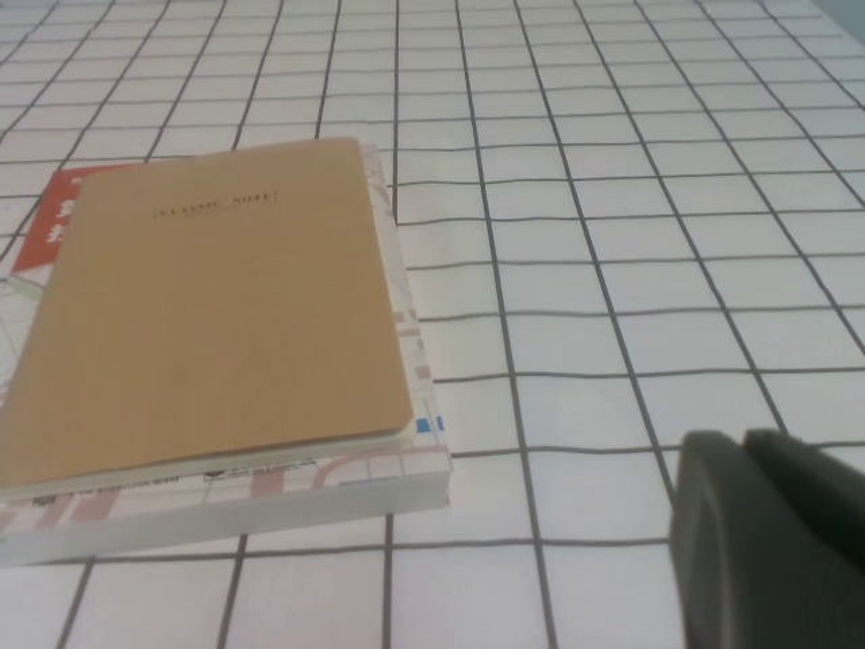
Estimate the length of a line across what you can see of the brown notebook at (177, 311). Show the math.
Real size ≈ 14.0 cm
Endpoints: (31, 334), (384, 280)
Size in pixels = √((384 − 31)² + (334 − 280)²) = 357 px
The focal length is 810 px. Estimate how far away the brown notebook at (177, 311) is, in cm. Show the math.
Distance from the camera = focal length × real size ÷ size in pixels = 810 × 14.0 ÷ 357 = 31.8 cm
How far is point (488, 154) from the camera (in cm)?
47.3
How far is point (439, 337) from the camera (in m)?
0.347
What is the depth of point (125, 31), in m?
0.648
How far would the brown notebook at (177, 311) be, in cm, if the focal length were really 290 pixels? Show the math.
Distance from the camera = focal length × real size ÷ size in pixels = 290 × 14.0 ÷ 357 = 11.4 cm
